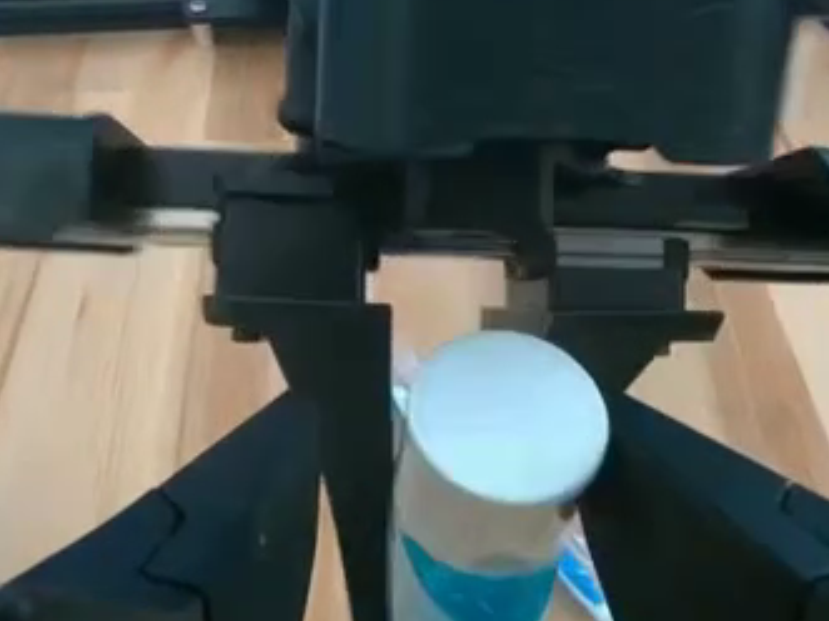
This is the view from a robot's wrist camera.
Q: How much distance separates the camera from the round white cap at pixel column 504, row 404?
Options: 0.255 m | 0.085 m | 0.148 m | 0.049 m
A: 0.085 m
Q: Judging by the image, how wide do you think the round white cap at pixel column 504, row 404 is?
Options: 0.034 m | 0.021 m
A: 0.021 m
